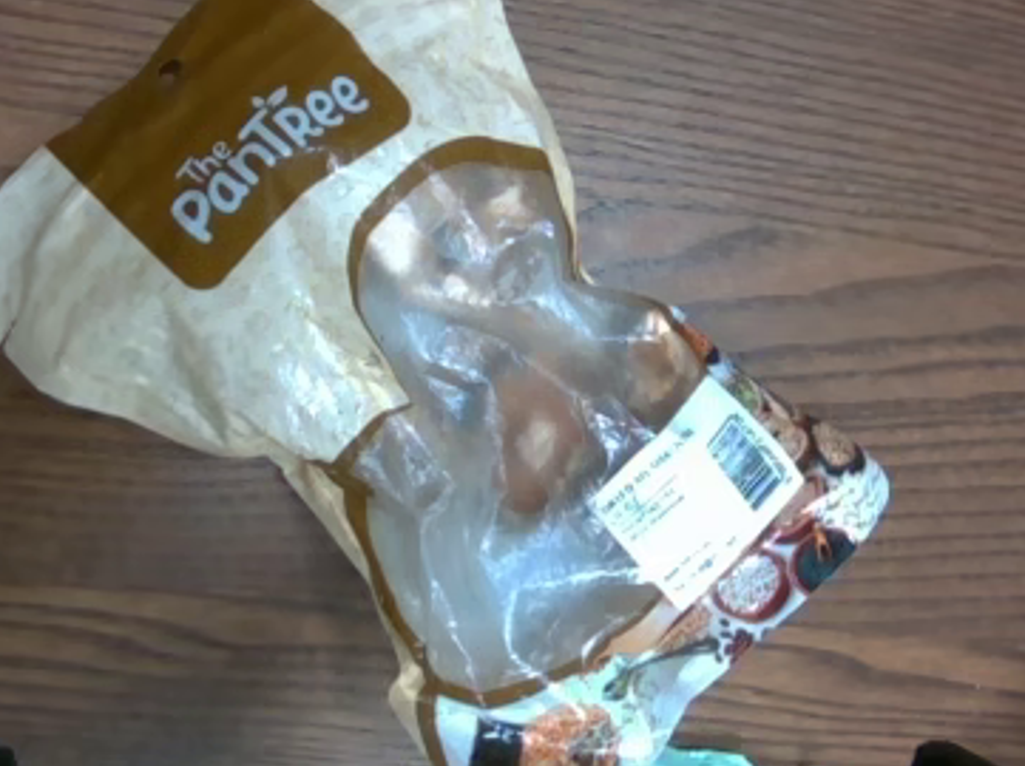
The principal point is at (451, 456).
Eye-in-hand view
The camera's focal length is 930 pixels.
so where's the white barcode label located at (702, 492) relative to the camera? x, y, z please, in centimeters, axes x forward, y left, z up.
(23.3, -6.4, -0.9)
